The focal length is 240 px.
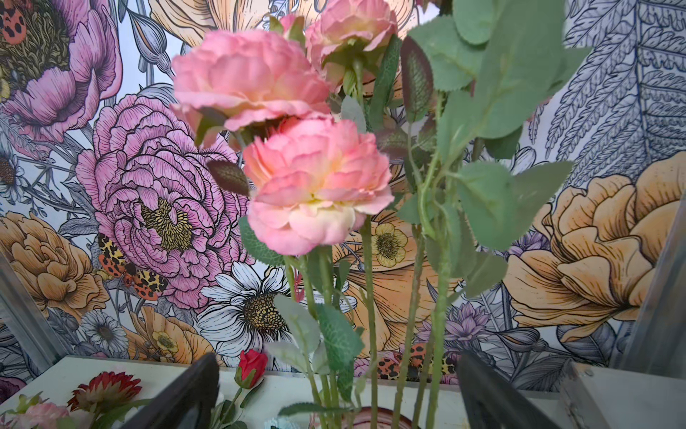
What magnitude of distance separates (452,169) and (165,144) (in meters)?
0.422

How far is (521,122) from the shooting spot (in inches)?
3.48

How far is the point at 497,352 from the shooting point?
39.6cm

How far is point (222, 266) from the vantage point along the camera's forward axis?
43.4 cm

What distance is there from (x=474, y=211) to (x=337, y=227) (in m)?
0.060

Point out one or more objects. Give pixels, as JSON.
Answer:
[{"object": "green stems", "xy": [371, 315]}]

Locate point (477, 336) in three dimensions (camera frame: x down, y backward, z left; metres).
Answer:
(0.171, -0.391, -0.230)

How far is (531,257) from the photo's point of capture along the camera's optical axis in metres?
0.332

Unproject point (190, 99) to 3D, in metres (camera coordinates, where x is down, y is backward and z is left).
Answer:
(-0.049, -0.102, 0.062)

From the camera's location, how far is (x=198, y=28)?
1.016ft

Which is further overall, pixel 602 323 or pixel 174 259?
pixel 174 259

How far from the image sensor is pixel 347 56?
20.2 centimetres

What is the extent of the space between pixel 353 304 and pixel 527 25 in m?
0.385

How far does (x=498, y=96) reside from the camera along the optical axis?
0.301 feet

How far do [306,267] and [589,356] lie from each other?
50.0 cm

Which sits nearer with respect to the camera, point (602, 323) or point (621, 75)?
point (621, 75)

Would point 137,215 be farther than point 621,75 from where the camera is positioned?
Yes

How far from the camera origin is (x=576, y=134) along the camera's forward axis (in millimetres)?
273
